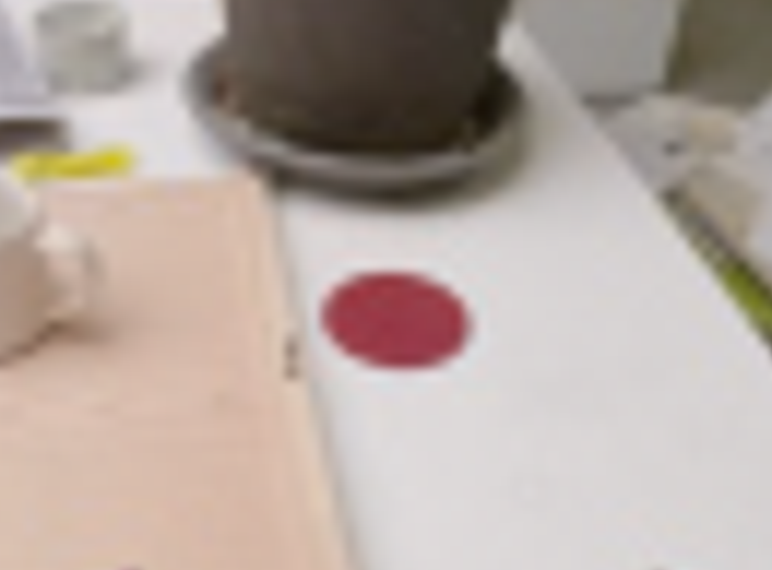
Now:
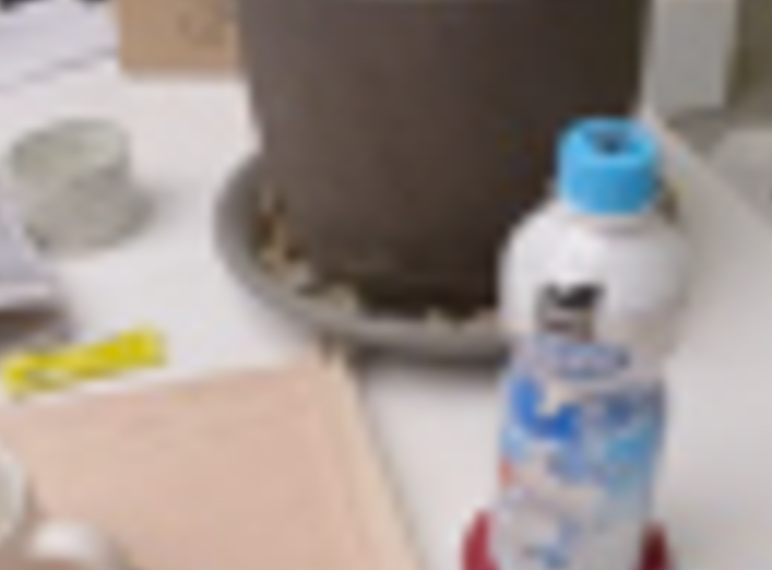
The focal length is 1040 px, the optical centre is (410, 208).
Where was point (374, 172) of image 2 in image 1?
[300, 45]
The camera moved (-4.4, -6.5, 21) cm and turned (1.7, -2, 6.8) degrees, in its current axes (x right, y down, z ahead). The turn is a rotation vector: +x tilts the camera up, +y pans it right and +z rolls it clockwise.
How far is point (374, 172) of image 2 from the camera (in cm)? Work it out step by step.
Same point in image 1: (300, 45)
Lens distortion: small
With the camera's turn undone = (300, 45) rotated by (-1.7, 2, -6.8) degrees = (320, 89)
Parallax in y = 89 - 172 = -83 px
Pixels from centre = 89 - 208 = -119 px
Depth = (focal length × move down - pixels from centre × move ahead) / parallax = (1040 × (-6.5) - (-119) × 21) / (-83) = (-6760 - (-2499)) / (-83) = -4261 / (-83) = 51.3 cm
